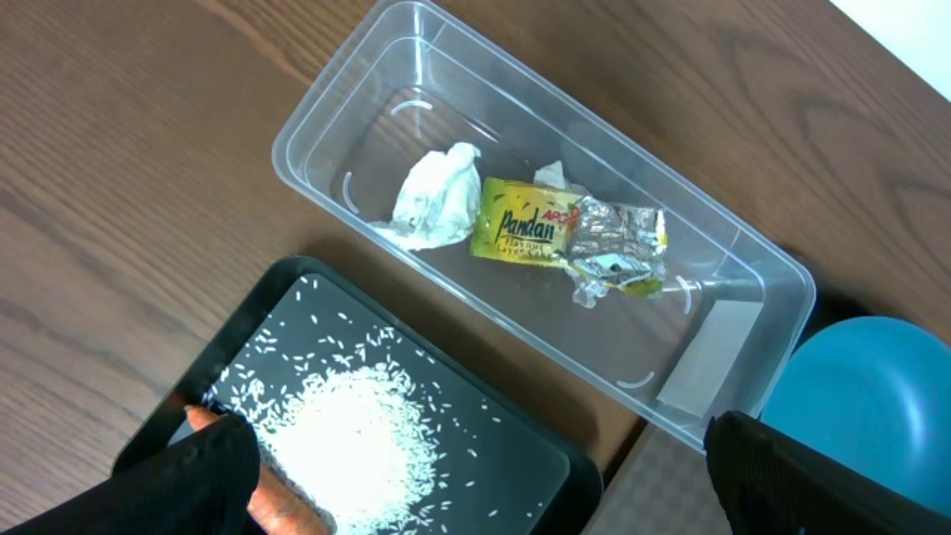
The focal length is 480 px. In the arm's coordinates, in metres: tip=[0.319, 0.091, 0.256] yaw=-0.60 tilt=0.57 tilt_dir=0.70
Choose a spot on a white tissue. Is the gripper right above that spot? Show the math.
White tissue: at (437, 199)
Where the gripper would land: (416, 345)
Gap right in the image ≈ 0.011 m
Gap up in the image ≈ 0.099 m
Image right, in the arm's axes = (cos(yaw), sin(yaw)) = (cos(-0.60), sin(-0.60)) = (0.825, -0.565)
Image up, in the arm's axes = (-sin(yaw), cos(yaw)) = (0.565, 0.825)
Move = gap right × image right + gap up × image up = 0.011 × (0.825, -0.565) + 0.099 × (0.565, 0.825) = (0.065, 0.075) m
New position = tip + move = (0.319, 0.091) + (0.065, 0.075) = (0.384, 0.166) m
Length of the move = √(0.065² + 0.075²) = 0.099 m
Lined up (within 0.02 m)? 0.099 ≥ 0.02, so no
